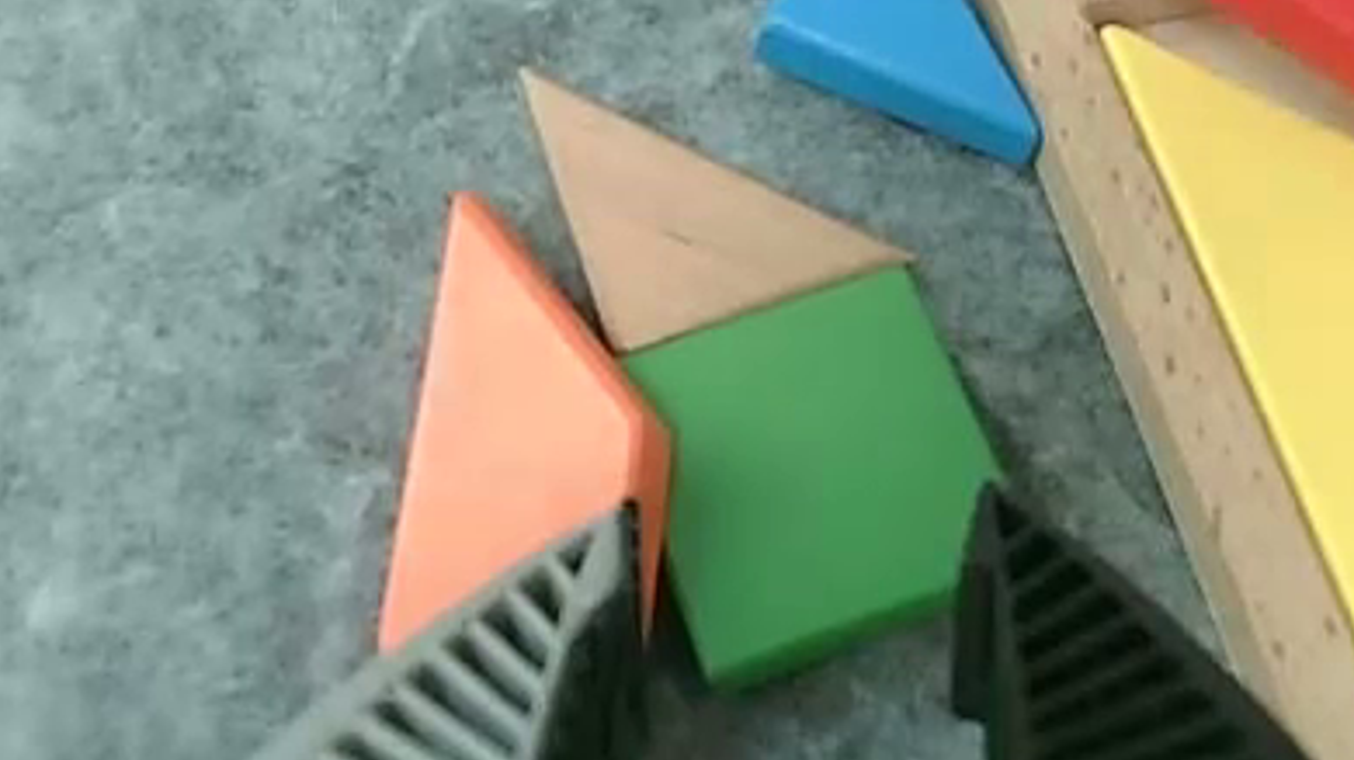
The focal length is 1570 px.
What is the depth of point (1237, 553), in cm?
16.2
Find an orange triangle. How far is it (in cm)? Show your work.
Location: (515, 414)
Edge pixels: (417, 419), (666, 463)
Apparent span = sqrt((666 - 417)^2 + (463 - 419)^2) = 253 px
True span: about 2.6 cm
Distance from the camera = focal length * true span / apparent span = 1570 * 2.6 / 253 = 16.1 cm
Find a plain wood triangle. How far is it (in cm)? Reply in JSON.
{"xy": [689, 209], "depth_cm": 16.6}
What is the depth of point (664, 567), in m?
0.154
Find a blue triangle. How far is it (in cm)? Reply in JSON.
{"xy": [893, 19], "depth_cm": 17.5}
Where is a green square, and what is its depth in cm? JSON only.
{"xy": [807, 473], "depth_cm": 15.3}
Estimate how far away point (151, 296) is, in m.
0.167
